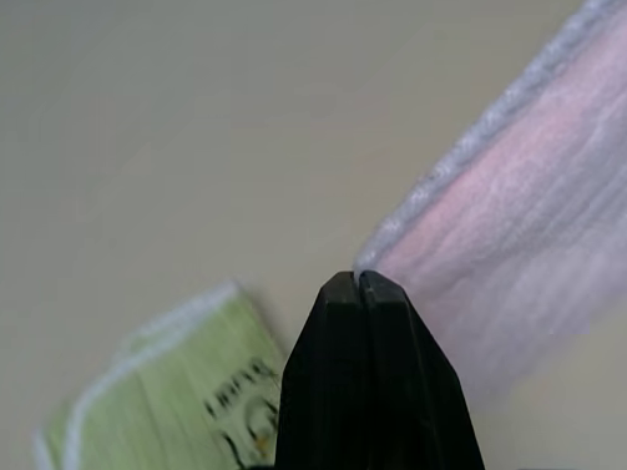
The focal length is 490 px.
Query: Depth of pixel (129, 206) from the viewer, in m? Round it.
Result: 0.39 m.
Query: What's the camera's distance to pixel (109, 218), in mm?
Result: 391 mm.
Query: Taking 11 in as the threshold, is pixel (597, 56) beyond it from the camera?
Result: No.
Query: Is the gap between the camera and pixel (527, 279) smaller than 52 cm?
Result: Yes.
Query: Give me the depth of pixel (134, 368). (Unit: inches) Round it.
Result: 10 in.
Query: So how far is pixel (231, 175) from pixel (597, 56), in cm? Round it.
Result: 25 cm.
